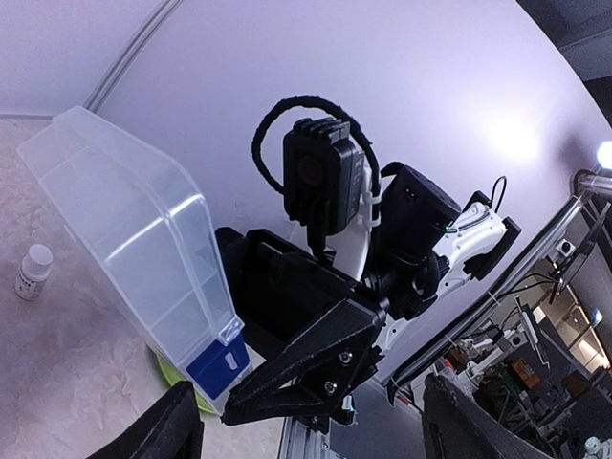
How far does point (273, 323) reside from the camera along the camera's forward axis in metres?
0.196

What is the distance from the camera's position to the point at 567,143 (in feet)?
2.075

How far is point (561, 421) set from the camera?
2.141 metres

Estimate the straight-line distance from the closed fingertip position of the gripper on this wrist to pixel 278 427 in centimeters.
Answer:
40.7

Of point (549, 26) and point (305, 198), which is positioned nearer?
point (305, 198)

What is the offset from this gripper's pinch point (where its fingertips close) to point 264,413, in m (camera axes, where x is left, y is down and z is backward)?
(0.019, 0.023, -0.028)

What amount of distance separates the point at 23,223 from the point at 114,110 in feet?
1.538

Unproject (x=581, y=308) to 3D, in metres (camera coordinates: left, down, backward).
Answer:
(-3.756, 1.071, -3.466)

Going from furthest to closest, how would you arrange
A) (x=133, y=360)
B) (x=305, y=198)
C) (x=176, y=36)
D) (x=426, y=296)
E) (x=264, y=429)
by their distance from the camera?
1. (x=176, y=36)
2. (x=264, y=429)
3. (x=133, y=360)
4. (x=426, y=296)
5. (x=305, y=198)

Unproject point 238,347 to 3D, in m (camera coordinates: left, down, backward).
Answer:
(0.020, 0.034, -0.093)

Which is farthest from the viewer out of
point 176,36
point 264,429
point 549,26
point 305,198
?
point 549,26

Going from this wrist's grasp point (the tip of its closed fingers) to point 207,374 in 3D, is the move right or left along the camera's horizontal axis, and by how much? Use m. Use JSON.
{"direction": "left", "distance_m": 0.030}

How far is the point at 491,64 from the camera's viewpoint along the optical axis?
0.612 m

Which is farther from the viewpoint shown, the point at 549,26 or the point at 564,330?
the point at 564,330

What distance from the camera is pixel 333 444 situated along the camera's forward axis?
469 mm

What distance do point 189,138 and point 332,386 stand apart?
66.9 cm

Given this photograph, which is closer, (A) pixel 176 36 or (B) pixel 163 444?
(B) pixel 163 444

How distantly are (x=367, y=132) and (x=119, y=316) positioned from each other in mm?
563

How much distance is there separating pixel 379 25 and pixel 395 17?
42 mm

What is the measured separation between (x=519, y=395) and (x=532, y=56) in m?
3.734

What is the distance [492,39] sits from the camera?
1.960 feet

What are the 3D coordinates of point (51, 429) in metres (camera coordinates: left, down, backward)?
(0.222, 0.173, -0.197)

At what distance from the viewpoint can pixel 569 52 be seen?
182.6 cm

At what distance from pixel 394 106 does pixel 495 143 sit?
0.805 feet

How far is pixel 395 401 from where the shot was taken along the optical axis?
0.760 metres

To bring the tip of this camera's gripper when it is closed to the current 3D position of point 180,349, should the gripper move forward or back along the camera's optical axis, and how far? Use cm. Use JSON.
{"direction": "back", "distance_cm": 2.0}

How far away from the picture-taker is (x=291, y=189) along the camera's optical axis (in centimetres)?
16.7
